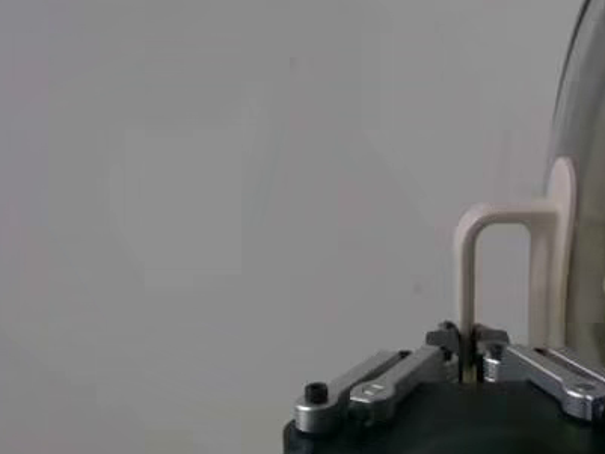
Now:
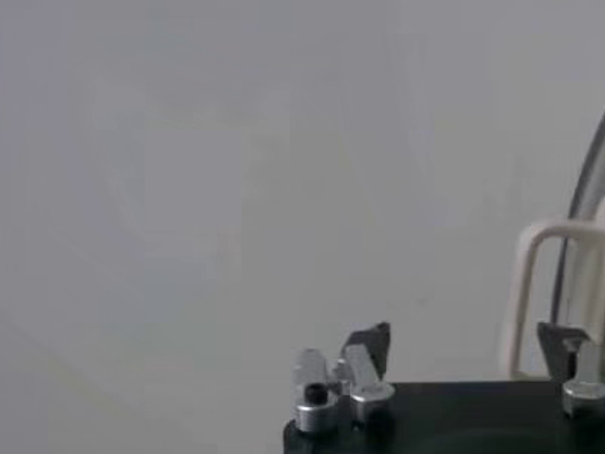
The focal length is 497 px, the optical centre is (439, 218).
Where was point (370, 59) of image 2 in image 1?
[339, 31]
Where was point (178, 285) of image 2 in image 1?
[174, 289]
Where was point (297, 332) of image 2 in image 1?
[298, 326]
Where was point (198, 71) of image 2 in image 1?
[162, 65]
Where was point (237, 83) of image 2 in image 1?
[204, 73]
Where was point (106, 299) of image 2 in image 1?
[105, 309]
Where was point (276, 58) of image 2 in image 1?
[240, 41]
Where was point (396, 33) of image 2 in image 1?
out of view
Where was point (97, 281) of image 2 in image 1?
[93, 292]
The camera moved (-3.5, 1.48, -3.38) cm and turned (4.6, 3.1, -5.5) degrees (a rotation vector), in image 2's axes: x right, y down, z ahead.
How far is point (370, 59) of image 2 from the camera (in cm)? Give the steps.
Match in image 1: (339, 31)
Lens distortion: small
Corrected for the turn = (339, 31) rotated by (-4.6, -3.1, 5.5) degrees = (330, 64)
Disparity in x = 330 - 370 = -40 px
Pixels from centre = 330 - 439 = -109 px
Depth = (focal length * move right - pixels from centre * move ahead) / disparity = (497 * (-3.5) - (-109) * (-3.38)) / (-40) = (-1739.5 - 368.42) / (-40) = -2107.92 / (-40) = 52.7 cm
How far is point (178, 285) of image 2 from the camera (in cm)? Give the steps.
Match in image 1: (174, 289)
Lens distortion: small
Corrected for the turn = (174, 289) rotated by (-4.6, -3.1, 5.5) degrees = (127, 305)
Disparity in x = 127 - 178 = -51 px
Pixels from centre = 127 - 439 = -312 px
Depth = (focal length * move right - pixels from centre * move ahead) / disparity = (497 * (-3.5) - (-312) * (-3.38)) / (-51) = (-1739.5 - 1054.56) / (-51) = -2794.06 / (-51) = 54.8 cm
